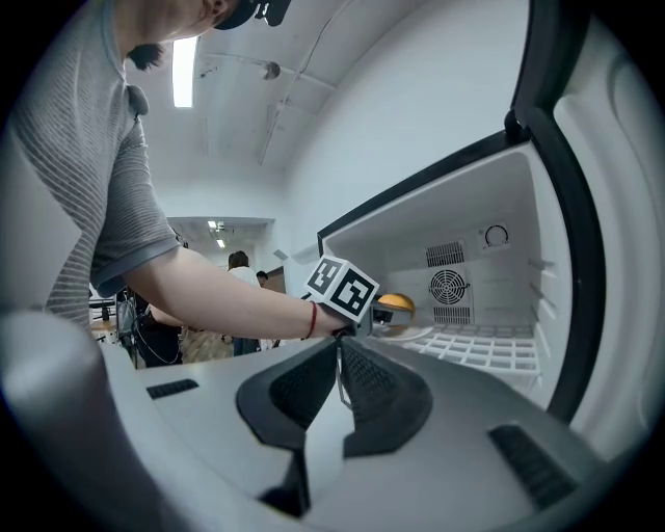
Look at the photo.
### Of the two, the point at (365, 334) and the point at (423, 128), which is closest to the camera?
[1] the point at (423, 128)
[2] the point at (365, 334)
[2] the point at (365, 334)

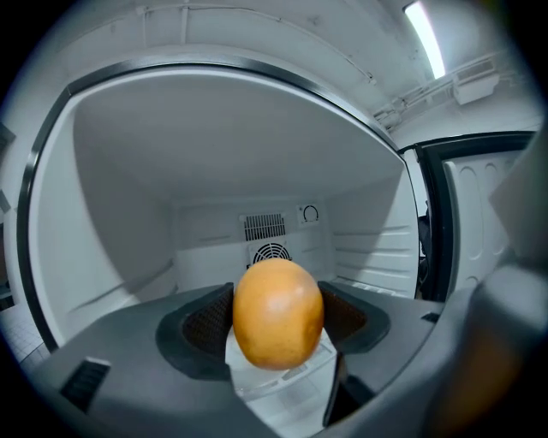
### Of the two, the point at (284, 132) and the orange fruit at (279, 312), which is closest to the camera?
[1] the point at (284, 132)
[2] the orange fruit at (279, 312)
[2] the orange fruit at (279, 312)

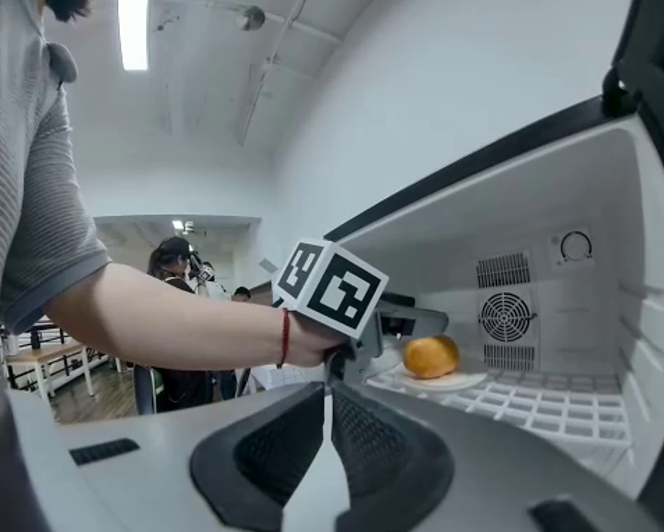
### Of the two, the point at (184, 183) and the orange at (433, 357), which is closest to the camera?
[1] the point at (184, 183)
[2] the orange at (433, 357)
[2] the orange at (433, 357)

